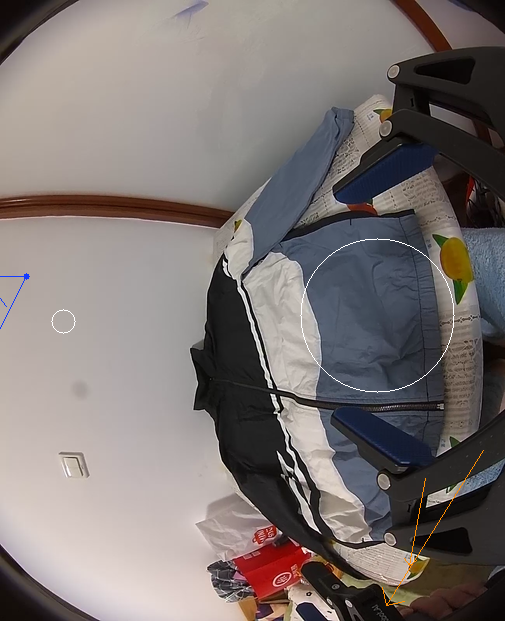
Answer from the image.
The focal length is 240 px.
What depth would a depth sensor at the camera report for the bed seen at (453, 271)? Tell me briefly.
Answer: 20.7 cm.
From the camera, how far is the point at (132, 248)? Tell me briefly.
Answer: Roughly 65.5 cm from the viewpoint.
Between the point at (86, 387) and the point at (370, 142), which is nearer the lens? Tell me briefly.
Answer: The nearer one is the point at (370, 142).
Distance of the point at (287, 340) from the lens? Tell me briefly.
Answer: Close to 43.7 cm.
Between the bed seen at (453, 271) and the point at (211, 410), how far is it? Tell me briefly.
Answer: About 71.8 cm, straight-line.
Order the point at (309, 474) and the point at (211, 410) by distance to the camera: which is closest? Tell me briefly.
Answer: The point at (309, 474) is the nearer one.
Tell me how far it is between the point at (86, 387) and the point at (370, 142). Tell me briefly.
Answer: Straight line: 86.9 cm.
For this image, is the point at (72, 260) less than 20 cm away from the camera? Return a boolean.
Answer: False
